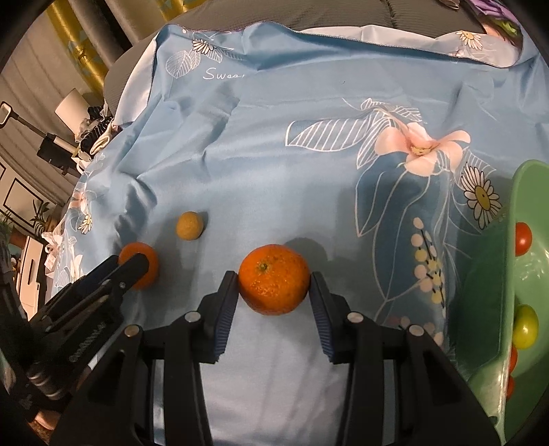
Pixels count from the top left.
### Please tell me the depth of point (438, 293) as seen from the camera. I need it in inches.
Depth: 3.4 inches.

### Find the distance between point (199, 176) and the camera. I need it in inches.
8.1 inches or so.

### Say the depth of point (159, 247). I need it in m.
It's 0.194 meters away.

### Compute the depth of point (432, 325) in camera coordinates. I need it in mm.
Close to 80 millimeters.

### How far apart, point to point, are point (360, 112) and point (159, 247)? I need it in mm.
I get 266 millimeters.

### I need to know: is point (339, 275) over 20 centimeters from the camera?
no

